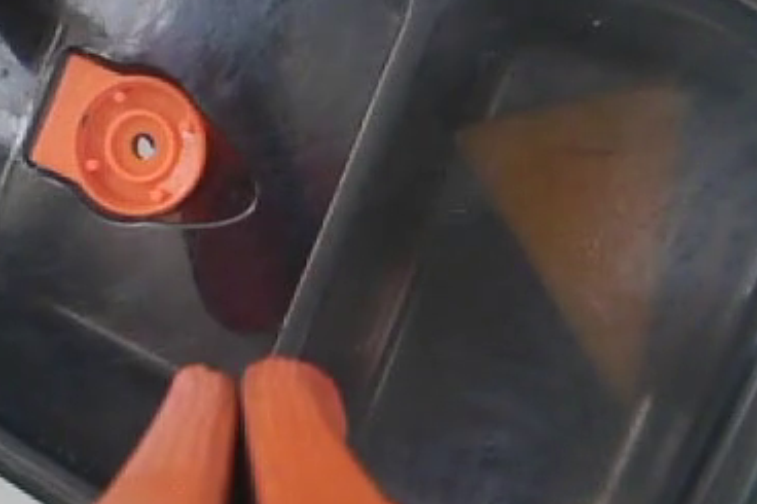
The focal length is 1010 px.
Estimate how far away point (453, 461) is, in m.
0.256
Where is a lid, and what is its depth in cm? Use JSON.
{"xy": [272, 91], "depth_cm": 28.0}
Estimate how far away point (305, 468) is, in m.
0.091
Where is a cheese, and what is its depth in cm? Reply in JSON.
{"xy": [601, 204], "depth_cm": 24.3}
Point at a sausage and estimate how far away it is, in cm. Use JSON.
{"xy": [247, 278], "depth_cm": 27.6}
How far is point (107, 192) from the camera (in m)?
0.228
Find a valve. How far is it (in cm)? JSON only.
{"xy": [124, 138], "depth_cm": 22.9}
